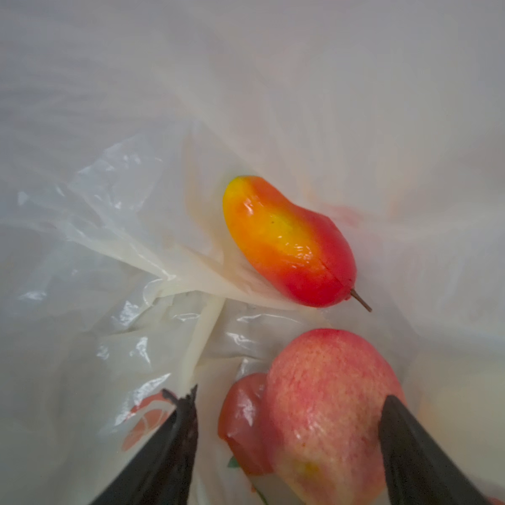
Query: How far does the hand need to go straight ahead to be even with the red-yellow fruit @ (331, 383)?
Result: 0.3 in.
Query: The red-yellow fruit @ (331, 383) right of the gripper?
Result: Yes.
